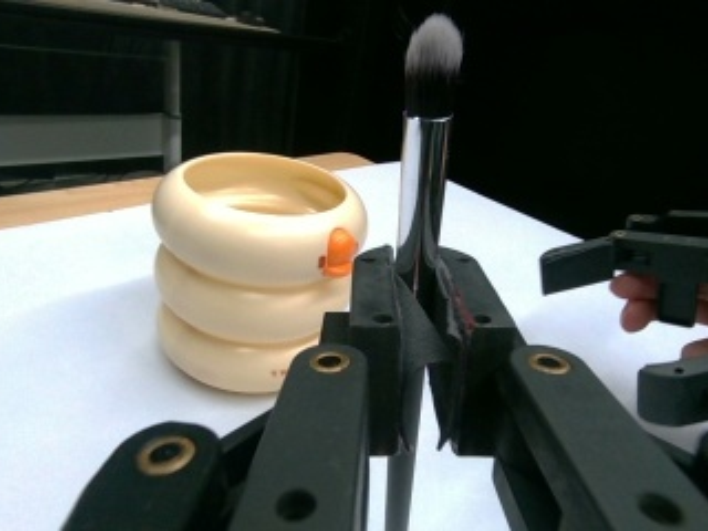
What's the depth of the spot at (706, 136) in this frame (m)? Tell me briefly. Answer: Estimated at 0.924m.
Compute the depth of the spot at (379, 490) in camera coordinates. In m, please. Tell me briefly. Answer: It's 0.215m away.
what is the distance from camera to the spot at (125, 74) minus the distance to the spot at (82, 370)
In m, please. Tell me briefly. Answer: 1.282m farther.
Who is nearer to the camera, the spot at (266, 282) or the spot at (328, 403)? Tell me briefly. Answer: The spot at (328, 403) is nearer the lens.
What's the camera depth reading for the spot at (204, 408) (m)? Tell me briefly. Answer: About 0.233m from the camera.
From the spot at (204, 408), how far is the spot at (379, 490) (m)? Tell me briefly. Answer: roughly 0.091m
